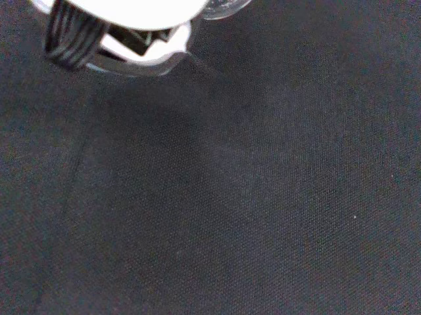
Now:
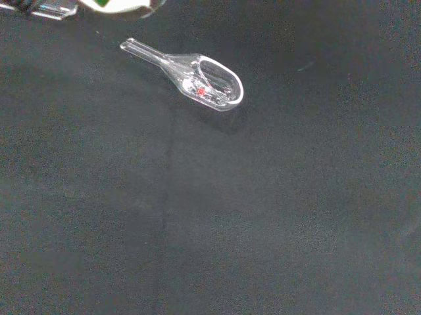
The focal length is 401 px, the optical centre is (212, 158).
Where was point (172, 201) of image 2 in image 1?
[57, 303]
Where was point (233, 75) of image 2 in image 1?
out of view
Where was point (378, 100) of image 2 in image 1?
out of view
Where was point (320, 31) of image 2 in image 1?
out of view
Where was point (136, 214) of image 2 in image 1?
out of view
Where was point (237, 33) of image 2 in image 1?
out of view
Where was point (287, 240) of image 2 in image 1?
out of view
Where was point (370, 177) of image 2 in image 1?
out of view
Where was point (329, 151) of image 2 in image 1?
out of view
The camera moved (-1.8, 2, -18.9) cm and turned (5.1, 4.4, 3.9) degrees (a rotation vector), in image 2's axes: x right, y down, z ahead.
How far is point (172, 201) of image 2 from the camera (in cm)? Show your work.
Same point in image 1: (57, 303)
Lens distortion: small
Without the rotation = (57, 303) rotated by (-5.1, -4.4, -3.9) degrees = (26, 363)
Disparity in y = 363 - 201 = 162 px
Pixels from centre = 363 - 158 = 205 px
Depth = (focal length · move down - pixels from centre · move ahead) / disparity = (401 · 2 - 205 · (-18.9)) / 162 = (802 - (-3874.5)) / 162 = 4676.5 / 162 = 28.9 cm
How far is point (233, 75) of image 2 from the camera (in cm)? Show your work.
Same point in image 1: out of view, so can't triangulate
Depth by eye ≈ 35.9 cm
